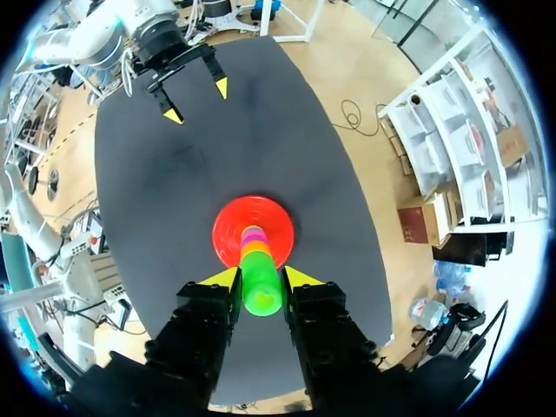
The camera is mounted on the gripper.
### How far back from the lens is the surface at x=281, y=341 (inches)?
approximately 14.6 inches

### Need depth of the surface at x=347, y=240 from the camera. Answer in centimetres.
approximately 40.2 centimetres

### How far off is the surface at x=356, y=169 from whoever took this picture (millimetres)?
approximately 1195 millimetres

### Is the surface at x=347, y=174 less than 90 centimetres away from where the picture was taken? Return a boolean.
true

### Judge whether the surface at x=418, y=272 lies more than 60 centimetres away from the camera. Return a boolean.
true

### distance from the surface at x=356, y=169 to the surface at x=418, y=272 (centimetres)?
approximately 116.7 centimetres

